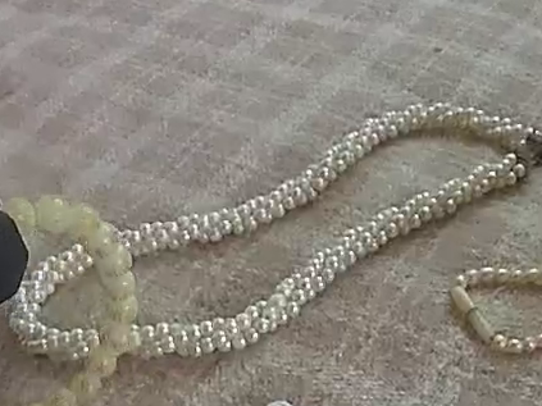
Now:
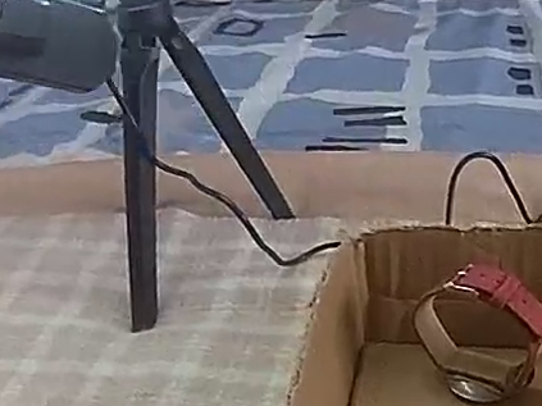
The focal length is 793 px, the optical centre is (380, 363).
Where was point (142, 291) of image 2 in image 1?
out of view
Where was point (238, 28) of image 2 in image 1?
out of view
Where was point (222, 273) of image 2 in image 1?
out of view
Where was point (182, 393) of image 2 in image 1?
out of view
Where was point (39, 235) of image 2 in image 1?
out of view
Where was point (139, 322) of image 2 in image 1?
out of view
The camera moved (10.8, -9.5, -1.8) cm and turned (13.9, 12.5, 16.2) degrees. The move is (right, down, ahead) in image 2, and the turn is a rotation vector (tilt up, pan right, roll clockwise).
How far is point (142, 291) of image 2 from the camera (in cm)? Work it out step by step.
Same point in image 1: out of view, so can't triangulate
Depth by eye ≈ 42.2 cm
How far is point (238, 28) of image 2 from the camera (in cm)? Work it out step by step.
Same point in image 1: out of view, so can't triangulate
Depth by eye ≈ 93.1 cm
